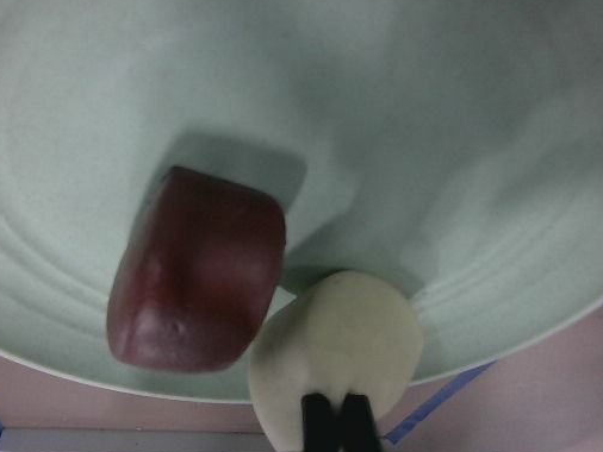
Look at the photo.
Q1. Seen from the camera, which is farther off, the spot at pixel (35, 168) or the spot at pixel (462, 427)?
A1. The spot at pixel (462, 427)

Q2. I'd like to know the distance between the spot at pixel (573, 414) and the spot at pixel (130, 146).
A2. 325 millimeters

Q3. Check whether the spot at pixel (573, 414) lies at a greater depth than the spot at pixel (151, 140).
A3. Yes

Q4. Camera-to-spot at pixel (98, 299) range?
A4. 186 millimeters

Q5. Quick sanity check: the spot at pixel (470, 76) more than 180 millimeters out from the camera?
A5. No

Q6. depth of the spot at pixel (130, 146)
A6. 134 millimeters

Q7. how far between the spot at pixel (35, 168) and the spot at pixel (98, 299)
A7. 62 millimeters

